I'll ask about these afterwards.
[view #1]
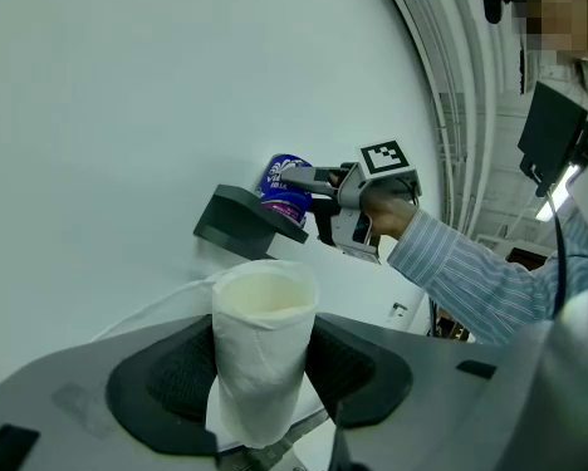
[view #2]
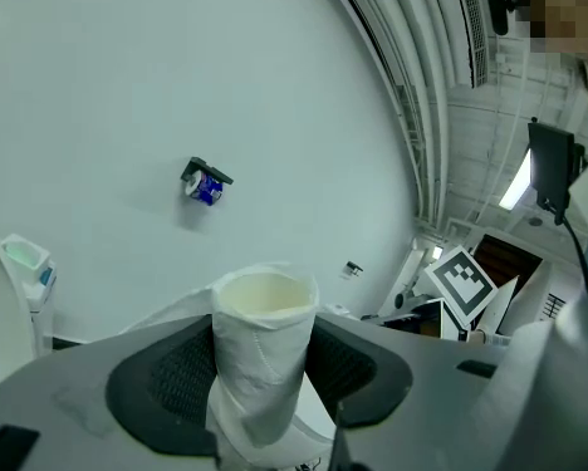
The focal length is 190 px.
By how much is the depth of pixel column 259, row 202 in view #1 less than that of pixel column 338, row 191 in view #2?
1.181 m
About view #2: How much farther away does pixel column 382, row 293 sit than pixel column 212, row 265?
3.363 m
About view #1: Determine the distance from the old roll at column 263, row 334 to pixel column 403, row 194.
0.280 m
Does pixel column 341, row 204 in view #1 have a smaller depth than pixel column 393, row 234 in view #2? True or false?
True
